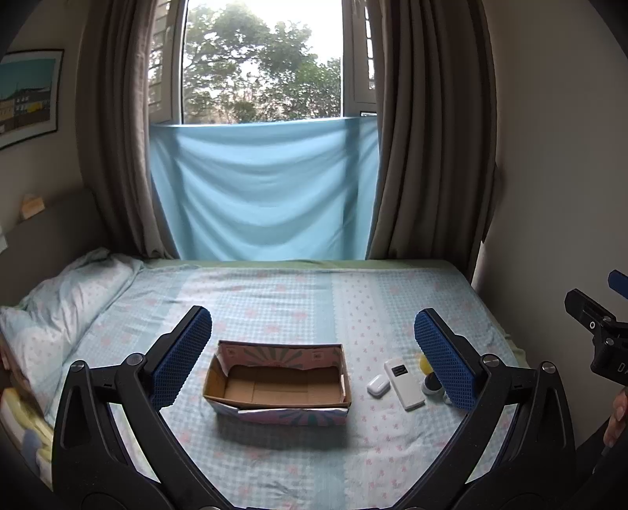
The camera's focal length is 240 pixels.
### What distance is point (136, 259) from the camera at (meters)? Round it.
Estimated at 1.22 meters.

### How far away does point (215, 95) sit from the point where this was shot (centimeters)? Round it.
114 centimeters, roughly.

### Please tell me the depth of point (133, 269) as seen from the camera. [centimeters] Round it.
Approximately 108 centimeters.

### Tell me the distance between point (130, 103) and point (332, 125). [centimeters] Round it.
They're about 112 centimeters apart.

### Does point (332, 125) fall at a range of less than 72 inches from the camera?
Yes.

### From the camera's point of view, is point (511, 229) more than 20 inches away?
Yes.

